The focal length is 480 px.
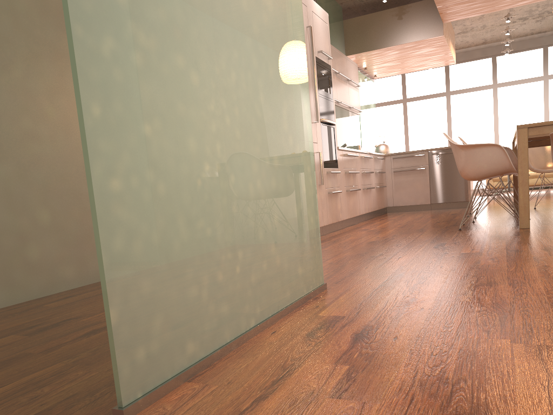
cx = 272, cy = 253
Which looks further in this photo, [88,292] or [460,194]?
[460,194]

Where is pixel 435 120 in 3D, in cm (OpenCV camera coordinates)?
(397, -325, 1163)

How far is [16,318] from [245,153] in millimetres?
1392

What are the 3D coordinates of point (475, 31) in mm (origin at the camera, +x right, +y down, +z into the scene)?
(4187, -4600, 9848)

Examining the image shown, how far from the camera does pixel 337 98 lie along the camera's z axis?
6.28 m

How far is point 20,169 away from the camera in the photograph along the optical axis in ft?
8.41

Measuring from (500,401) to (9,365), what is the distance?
54.5 inches

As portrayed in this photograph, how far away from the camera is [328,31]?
5028 mm

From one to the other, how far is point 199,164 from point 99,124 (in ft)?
1.18

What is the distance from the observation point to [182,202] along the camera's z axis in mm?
1242

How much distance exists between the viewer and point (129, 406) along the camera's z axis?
1038 millimetres

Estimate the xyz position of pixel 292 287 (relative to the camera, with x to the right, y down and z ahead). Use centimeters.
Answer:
(8, 13, 187)

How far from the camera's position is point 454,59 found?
8.95 metres

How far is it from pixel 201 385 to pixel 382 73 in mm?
9492

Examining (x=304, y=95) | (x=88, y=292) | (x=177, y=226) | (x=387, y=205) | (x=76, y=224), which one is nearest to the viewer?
(x=177, y=226)

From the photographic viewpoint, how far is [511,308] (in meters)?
1.62

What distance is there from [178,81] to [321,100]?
12.4 ft

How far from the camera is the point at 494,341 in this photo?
4.30 ft

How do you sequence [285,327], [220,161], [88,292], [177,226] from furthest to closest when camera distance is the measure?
[88,292], [285,327], [220,161], [177,226]

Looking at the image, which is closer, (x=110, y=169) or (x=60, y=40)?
(x=110, y=169)

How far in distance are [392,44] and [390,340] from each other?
7390 millimetres

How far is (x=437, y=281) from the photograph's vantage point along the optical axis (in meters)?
2.14

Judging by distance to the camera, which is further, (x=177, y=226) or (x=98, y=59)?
(x=177, y=226)
